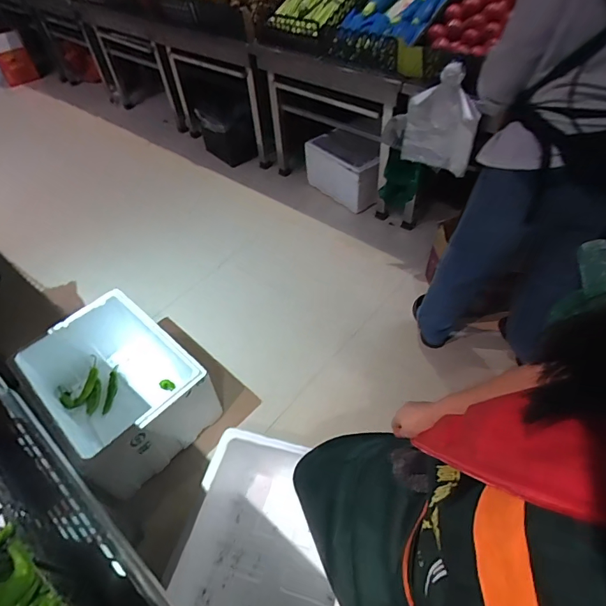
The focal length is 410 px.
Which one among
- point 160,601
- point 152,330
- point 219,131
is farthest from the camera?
point 219,131

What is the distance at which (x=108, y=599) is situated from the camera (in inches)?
22.06

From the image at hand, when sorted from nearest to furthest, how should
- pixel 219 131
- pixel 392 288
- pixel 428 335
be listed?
pixel 428 335 < pixel 392 288 < pixel 219 131

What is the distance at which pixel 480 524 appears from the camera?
26.7 cm

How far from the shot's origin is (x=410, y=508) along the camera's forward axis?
50.8 centimetres

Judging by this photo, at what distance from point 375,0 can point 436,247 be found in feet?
3.921

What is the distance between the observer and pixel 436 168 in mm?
1727

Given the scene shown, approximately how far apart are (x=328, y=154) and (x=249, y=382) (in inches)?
48.00

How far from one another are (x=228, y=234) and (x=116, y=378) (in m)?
0.857

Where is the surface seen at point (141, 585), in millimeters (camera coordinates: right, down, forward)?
(-230, 403, 582)

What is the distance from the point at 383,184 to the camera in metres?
2.040

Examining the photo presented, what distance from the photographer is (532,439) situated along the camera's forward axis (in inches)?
10.43

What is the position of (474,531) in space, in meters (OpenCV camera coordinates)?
(0.113, 0.151, 0.269)

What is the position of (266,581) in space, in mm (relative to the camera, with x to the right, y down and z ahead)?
(-104, 788, 1153)

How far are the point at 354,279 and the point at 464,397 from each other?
1.396 m

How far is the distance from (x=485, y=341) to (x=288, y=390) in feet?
2.723

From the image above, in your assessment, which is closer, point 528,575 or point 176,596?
point 528,575

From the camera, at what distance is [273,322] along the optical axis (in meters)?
1.834

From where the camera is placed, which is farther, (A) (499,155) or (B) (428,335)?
(B) (428,335)

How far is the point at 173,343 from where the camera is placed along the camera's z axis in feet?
4.533

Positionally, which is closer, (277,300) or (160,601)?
(160,601)

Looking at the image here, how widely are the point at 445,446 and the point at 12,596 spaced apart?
0.513 metres

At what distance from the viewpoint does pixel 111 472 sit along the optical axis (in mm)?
1226
